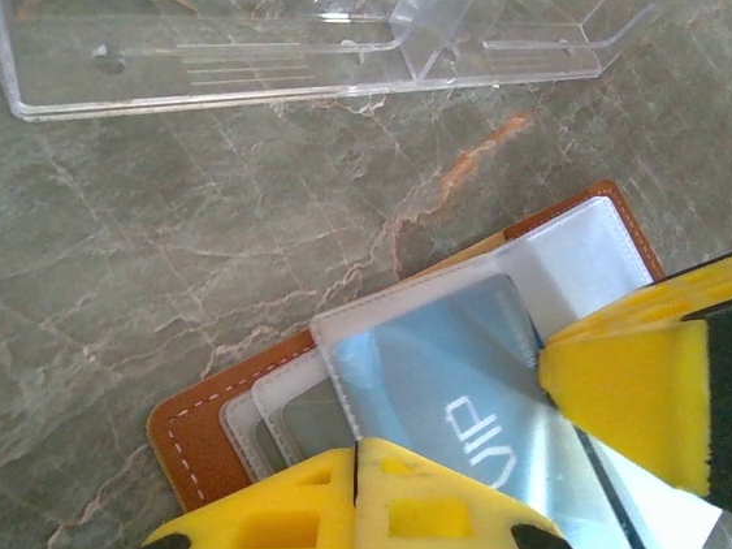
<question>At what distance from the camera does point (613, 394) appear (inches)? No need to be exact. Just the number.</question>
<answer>4</answer>
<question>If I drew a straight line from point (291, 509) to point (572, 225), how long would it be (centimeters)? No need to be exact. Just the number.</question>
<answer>12</answer>
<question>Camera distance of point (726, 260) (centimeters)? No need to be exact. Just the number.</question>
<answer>13</answer>
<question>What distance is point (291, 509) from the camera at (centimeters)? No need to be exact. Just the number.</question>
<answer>7</answer>
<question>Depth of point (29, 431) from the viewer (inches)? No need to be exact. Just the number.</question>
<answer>3</answer>
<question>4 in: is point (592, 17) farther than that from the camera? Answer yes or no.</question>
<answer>Yes</answer>
